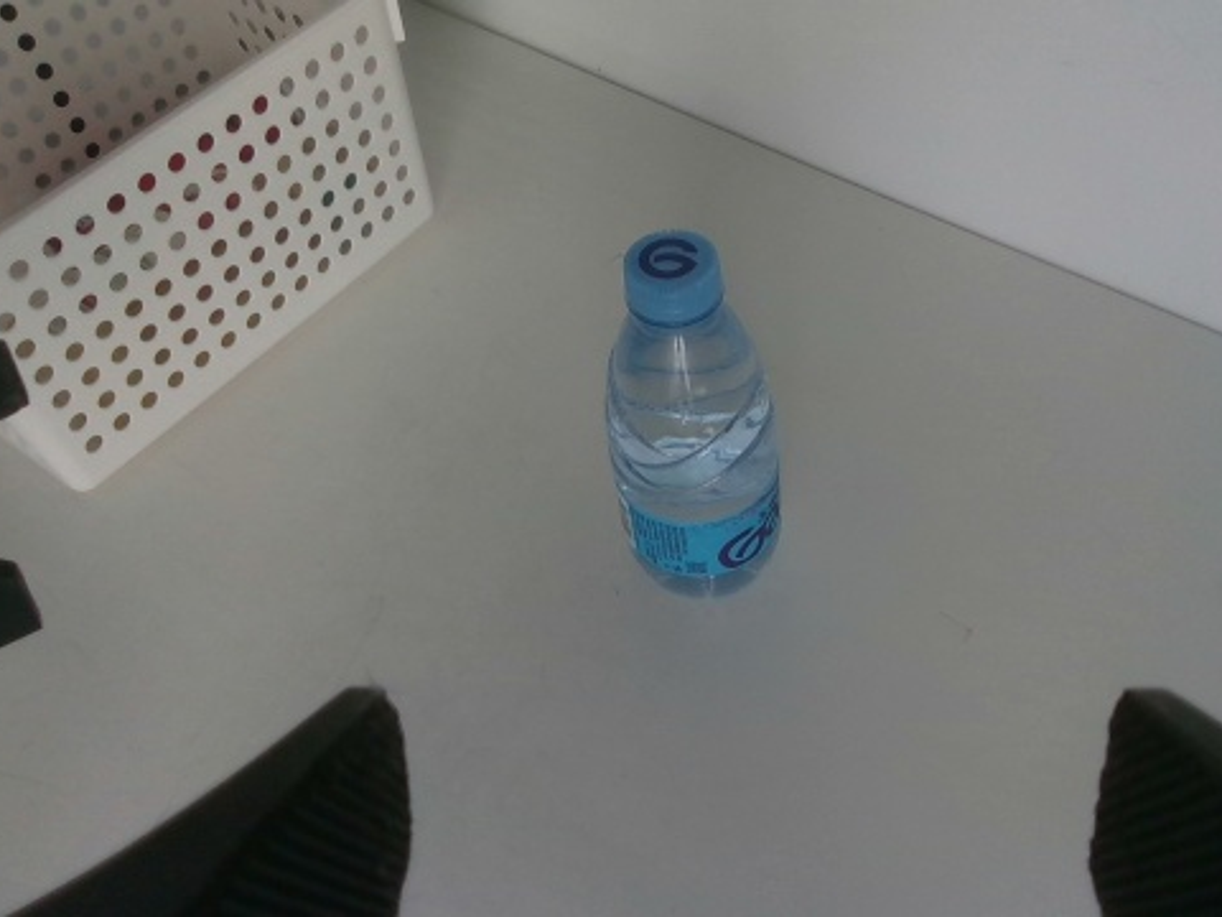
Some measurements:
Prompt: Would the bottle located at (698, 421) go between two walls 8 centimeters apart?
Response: Yes.

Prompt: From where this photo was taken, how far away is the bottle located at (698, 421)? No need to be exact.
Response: Looks like 41 centimeters.

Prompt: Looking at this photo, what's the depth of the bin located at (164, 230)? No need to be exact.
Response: Approximately 50 centimeters.

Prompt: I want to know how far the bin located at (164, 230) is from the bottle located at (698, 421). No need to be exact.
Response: About 26 centimeters.

